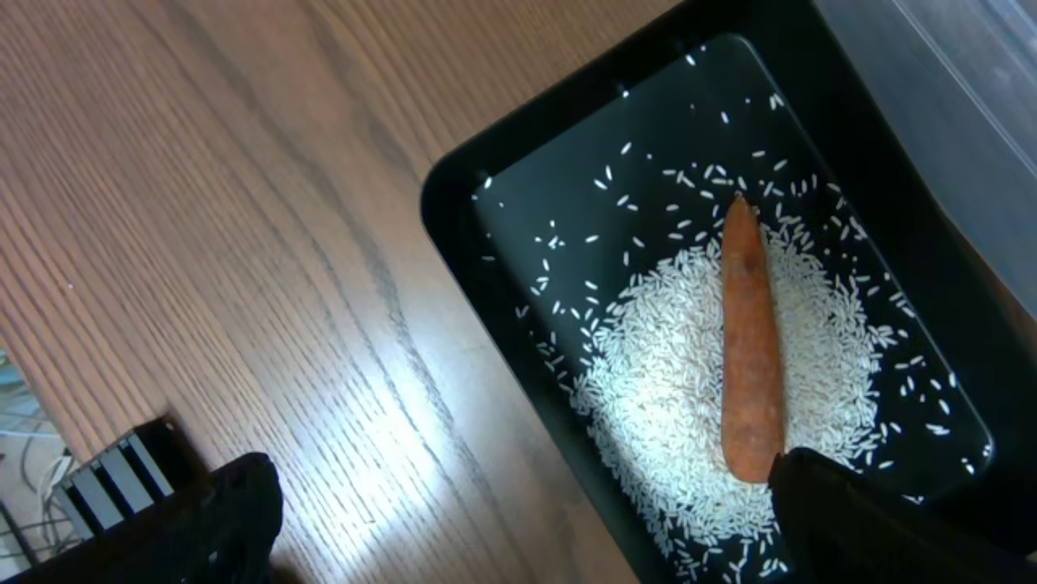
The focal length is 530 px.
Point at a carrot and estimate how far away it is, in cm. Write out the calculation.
Location: (754, 386)
Edges: (752, 210), (752, 482)
Size in the image = 482 − 210 = 272 px
Actual size ≈ 12.4 cm
Distance from the camera = focal length × actual size ÷ size in the image = 530 × 12.4 ÷ 272 = 24.2 cm
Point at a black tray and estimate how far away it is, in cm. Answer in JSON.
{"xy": [780, 26], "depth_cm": 23.3}
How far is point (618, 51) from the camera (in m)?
0.23
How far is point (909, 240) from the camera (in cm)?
23.5
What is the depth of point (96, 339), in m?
0.29
